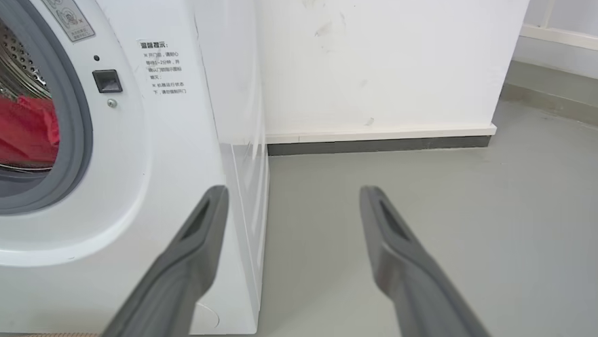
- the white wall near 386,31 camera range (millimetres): 835
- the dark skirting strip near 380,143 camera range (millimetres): 1019
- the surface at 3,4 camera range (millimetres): 268
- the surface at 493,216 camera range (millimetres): 804
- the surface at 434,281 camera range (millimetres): 78
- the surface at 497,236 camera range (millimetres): 752
